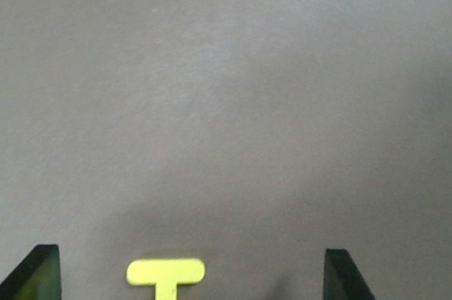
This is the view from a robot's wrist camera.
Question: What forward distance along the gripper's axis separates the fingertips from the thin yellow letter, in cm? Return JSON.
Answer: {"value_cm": 1.5}

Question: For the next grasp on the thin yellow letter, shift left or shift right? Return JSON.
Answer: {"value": "left"}

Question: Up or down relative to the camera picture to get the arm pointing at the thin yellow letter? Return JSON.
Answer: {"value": "down"}

